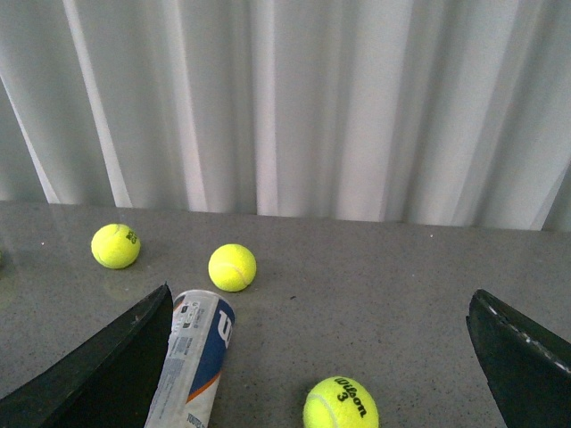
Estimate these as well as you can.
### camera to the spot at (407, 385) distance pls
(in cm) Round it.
About 39 cm.

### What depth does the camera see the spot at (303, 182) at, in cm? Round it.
About 68 cm.

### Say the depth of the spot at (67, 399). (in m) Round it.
About 0.06 m.

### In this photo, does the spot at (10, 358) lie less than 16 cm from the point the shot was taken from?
Nope.

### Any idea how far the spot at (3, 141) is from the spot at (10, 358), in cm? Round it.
About 46 cm.

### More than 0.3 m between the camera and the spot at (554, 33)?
Yep.

